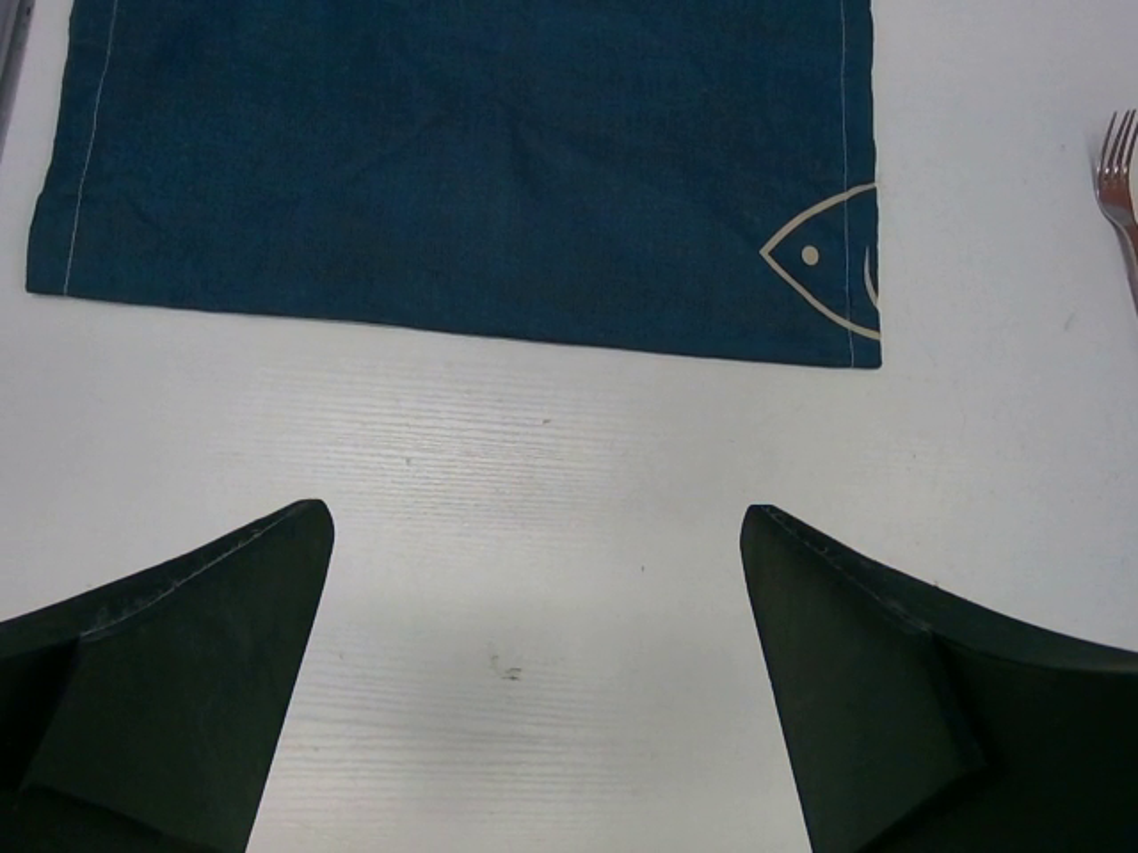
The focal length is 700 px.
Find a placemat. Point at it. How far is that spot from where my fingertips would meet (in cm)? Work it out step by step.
Where the fingertips would meet: pixel (535, 517), depth ≈ 14.9 cm
Placemat: pixel (464, 160), depth ≈ 38.1 cm
Forward = object depth − fingertip depth = 38.1 − 14.9 = 23.2 cm
Right of the fingertips ≈ -4.8 cm
Down from the fingertips ≈ -17.0 cm
Distance = √(forward² + right² + down²) = √(23.2² + (-4.8)² + (-17.0)²) = 29.2 cm
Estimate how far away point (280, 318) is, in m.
0.359
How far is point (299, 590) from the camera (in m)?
0.132
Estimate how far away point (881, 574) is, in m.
0.100
